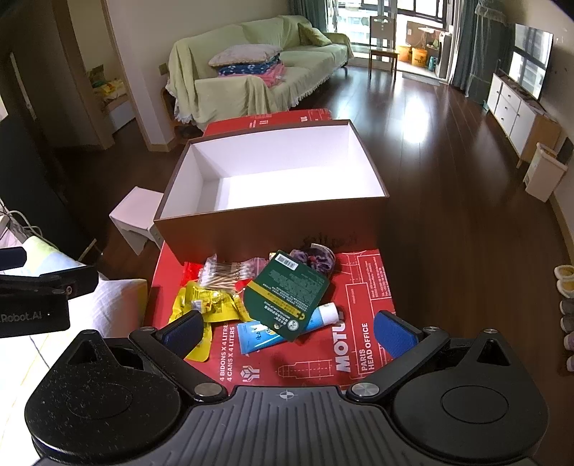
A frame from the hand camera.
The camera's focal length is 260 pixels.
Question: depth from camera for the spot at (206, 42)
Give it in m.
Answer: 1.525 metres

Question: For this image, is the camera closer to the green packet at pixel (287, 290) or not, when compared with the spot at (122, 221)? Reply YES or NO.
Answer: YES

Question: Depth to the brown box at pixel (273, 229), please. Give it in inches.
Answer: 15.2 inches

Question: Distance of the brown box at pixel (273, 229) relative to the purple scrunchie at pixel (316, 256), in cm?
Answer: 7.5 centimetres

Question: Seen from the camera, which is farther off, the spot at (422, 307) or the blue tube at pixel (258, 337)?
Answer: the spot at (422, 307)

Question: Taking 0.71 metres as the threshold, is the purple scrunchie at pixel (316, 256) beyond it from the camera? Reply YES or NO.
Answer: NO

